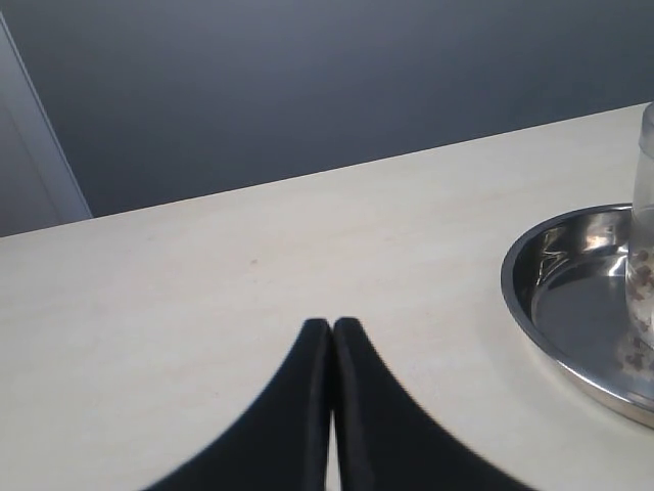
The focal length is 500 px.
Question: Is point 516,69 further back in the scene than point 606,445?
Answer: yes

Question: What's the z-distance of point 151,473 from the camera? No need to be exact.
Answer: about 32 centimetres

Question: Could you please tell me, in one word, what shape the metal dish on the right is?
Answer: Round

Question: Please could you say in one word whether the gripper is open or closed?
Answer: Closed

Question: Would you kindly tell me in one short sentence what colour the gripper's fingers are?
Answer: The gripper's fingers are black.

Question: Tell me whether the steel dish located at 557,297 is closer to the camera than point 542,360.
Answer: no

